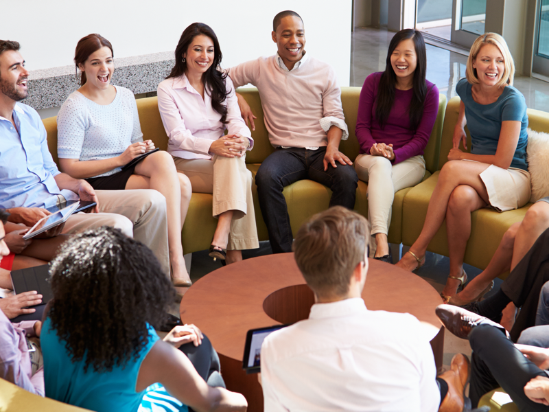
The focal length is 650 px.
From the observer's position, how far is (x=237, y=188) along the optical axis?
3443mm

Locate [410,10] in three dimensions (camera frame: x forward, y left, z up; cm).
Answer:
(973, -206, 297)

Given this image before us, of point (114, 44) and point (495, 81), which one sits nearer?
point (495, 81)

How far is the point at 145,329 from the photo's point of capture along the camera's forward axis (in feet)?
5.25

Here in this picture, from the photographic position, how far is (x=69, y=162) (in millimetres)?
3351

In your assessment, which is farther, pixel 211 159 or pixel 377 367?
pixel 211 159

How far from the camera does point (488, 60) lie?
3222mm

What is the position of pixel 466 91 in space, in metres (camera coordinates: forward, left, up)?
(3.42, -1.03, 0.61)

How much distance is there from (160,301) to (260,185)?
1926 mm

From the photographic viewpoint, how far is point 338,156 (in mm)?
3637

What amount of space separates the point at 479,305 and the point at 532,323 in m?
0.32

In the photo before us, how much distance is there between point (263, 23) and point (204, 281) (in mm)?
3660

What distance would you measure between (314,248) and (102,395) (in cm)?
68

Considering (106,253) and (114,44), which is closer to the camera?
(106,253)

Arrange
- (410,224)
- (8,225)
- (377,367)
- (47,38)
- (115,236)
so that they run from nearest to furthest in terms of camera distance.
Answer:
(377,367), (115,236), (8,225), (410,224), (47,38)

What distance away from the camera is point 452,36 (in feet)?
29.1

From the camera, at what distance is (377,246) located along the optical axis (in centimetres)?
335

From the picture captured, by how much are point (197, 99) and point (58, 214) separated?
44.8 inches

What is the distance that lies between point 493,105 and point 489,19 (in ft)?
15.2

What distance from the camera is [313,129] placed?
12.6 feet

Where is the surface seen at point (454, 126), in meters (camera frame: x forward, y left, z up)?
(3.63, -1.03, 0.45)

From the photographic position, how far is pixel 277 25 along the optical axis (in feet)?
12.3

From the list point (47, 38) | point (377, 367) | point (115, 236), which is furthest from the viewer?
point (47, 38)
